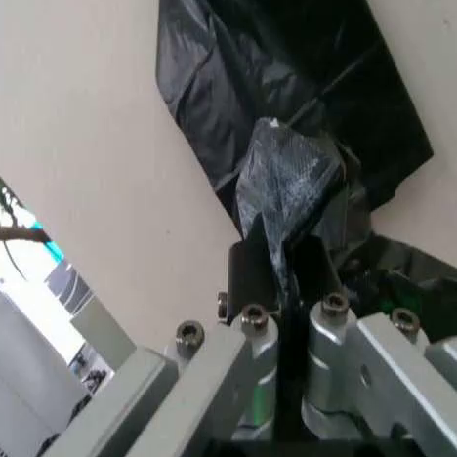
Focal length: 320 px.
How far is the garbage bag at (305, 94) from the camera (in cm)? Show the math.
Real size ≈ 31.4 cm
Endpoints: (170, 111), (402, 83)
Size in the image = √((402 - 170)² + (111 - 83)²) = 234 px
Distance from the camera = focal length × real size / size in the image = 320 × 31.4 / 234 = 42.9 cm
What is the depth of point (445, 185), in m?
0.439
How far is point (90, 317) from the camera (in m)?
1.048
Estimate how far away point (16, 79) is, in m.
0.580
